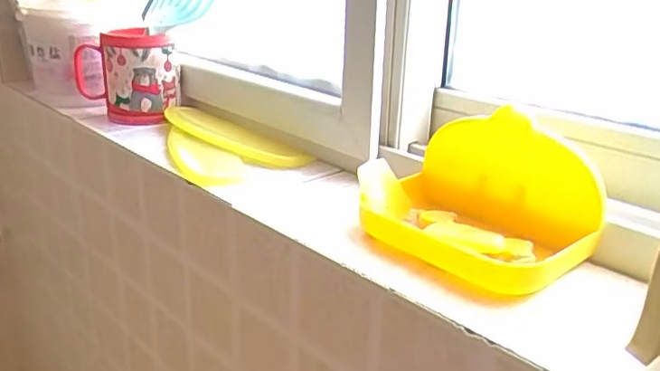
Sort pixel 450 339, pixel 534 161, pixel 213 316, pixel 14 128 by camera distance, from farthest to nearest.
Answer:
pixel 14 128
pixel 213 316
pixel 534 161
pixel 450 339

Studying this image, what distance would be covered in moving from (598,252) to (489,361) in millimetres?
127

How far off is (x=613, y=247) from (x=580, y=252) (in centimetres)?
3.6

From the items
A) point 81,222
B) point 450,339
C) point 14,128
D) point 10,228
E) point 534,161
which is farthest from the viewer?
point 10,228

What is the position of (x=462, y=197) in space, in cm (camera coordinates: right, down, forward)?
(9.3, 0.9, 41.8)

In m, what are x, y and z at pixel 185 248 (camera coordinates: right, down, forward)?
(-0.130, 0.057, 0.538)

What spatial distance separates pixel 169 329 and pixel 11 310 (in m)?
0.616

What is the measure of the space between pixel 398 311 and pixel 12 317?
0.944 metres

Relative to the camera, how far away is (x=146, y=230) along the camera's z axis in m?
0.588

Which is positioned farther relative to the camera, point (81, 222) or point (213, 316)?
point (81, 222)

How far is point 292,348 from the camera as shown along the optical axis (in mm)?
438

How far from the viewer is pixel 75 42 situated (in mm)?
671

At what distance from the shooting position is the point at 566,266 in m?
0.356

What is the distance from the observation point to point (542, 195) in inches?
15.42

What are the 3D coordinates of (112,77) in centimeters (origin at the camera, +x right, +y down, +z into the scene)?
(-24.6, -12.2, 67.6)

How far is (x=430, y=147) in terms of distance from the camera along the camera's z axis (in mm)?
445

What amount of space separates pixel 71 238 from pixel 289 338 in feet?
1.505

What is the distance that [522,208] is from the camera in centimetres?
39.9

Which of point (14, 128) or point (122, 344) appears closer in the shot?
point (122, 344)

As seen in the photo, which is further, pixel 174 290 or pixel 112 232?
pixel 112 232

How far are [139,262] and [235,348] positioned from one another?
0.171 m

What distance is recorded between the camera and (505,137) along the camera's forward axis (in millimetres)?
406

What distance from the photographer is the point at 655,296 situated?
0.258m
